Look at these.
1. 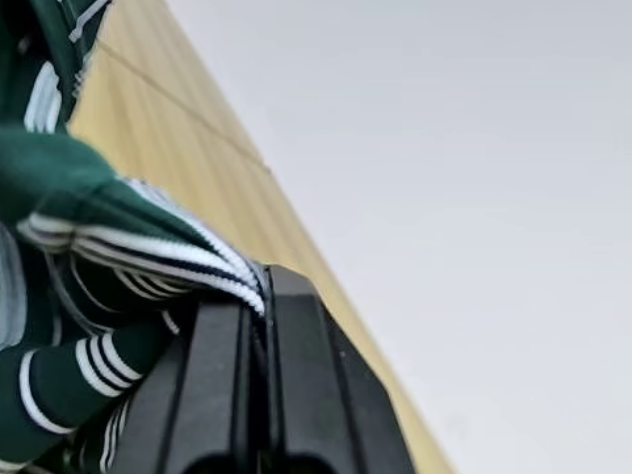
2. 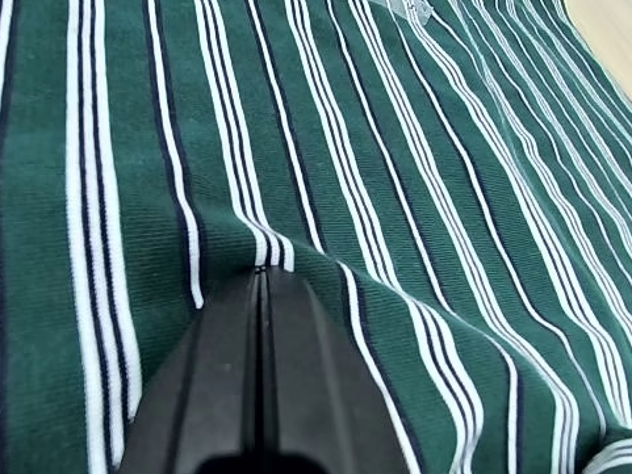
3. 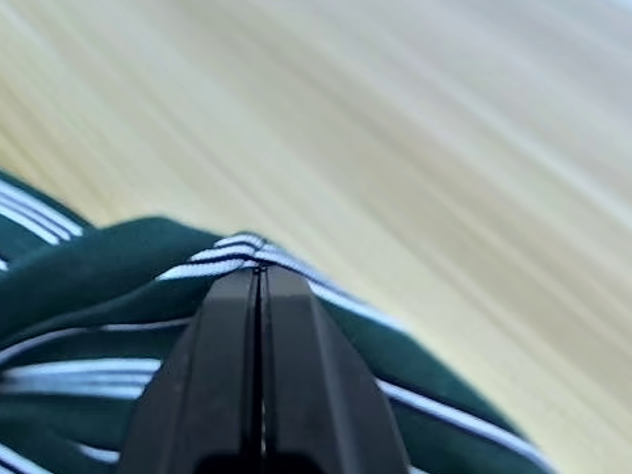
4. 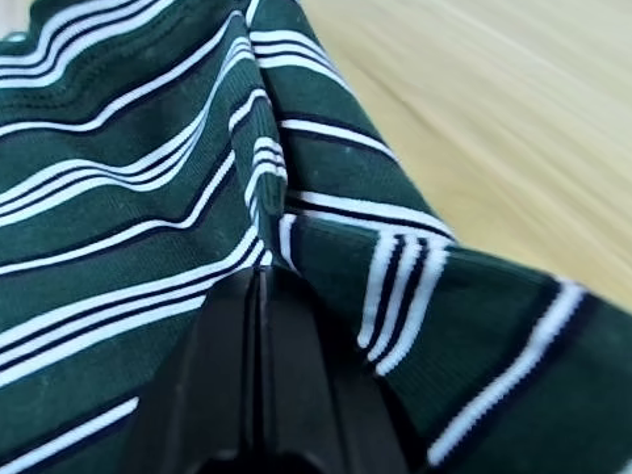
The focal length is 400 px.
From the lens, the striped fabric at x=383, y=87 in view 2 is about 0.181 m away.
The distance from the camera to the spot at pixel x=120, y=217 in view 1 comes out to 0.067 m.
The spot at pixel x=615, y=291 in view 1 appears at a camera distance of 0.520 m.
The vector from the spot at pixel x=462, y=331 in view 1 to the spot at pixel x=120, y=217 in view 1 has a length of 0.598 m.
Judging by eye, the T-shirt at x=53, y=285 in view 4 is 0.103 m from the camera.
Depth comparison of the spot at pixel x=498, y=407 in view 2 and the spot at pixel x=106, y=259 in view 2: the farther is the spot at pixel x=498, y=407 in view 2.
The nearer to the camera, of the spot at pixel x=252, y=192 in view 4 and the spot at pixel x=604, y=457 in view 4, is the spot at pixel x=604, y=457 in view 4.
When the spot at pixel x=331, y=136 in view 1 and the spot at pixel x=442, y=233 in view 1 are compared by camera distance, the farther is the spot at pixel x=331, y=136 in view 1.
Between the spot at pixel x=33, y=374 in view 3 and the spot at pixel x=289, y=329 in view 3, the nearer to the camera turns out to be the spot at pixel x=289, y=329 in view 3.
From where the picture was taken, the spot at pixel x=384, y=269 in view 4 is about 0.076 m away.
